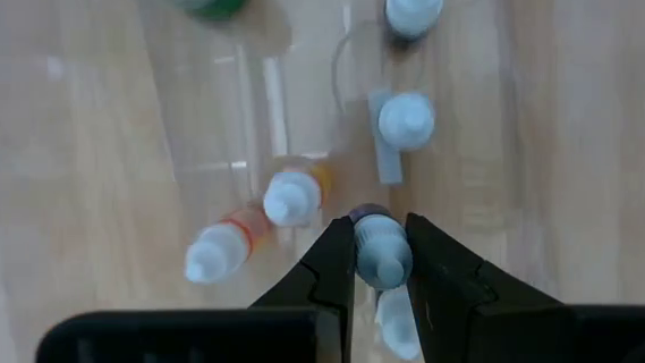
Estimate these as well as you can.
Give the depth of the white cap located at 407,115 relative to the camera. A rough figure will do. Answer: 12 cm
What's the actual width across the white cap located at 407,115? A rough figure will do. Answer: 2 cm
